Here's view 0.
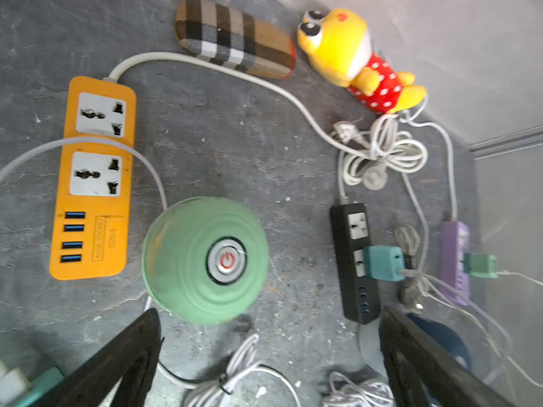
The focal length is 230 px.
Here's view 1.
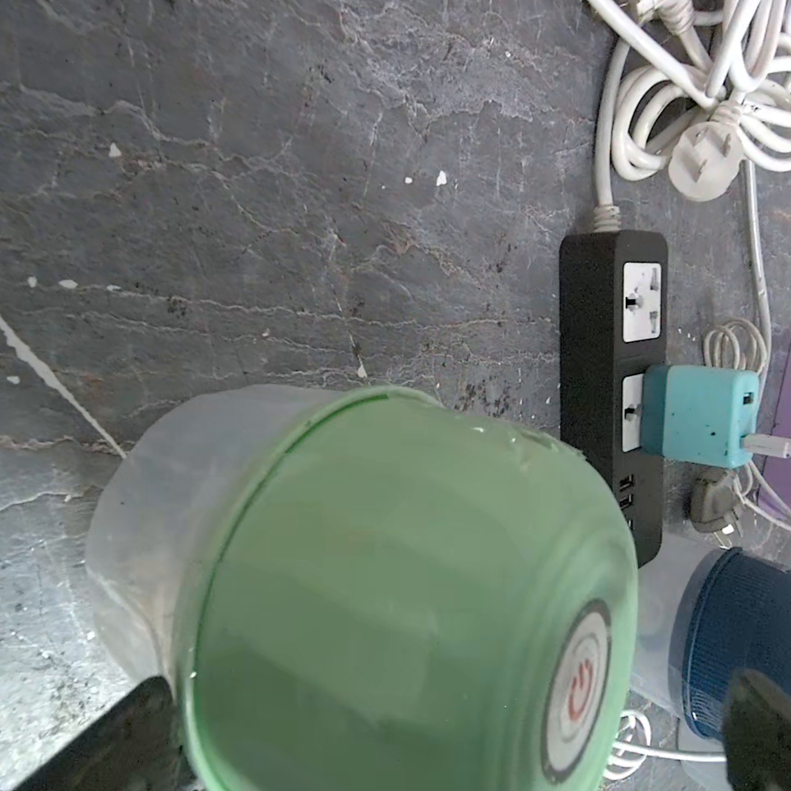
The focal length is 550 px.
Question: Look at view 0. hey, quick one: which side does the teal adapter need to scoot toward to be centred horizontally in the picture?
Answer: left

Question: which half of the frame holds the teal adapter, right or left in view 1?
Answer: right

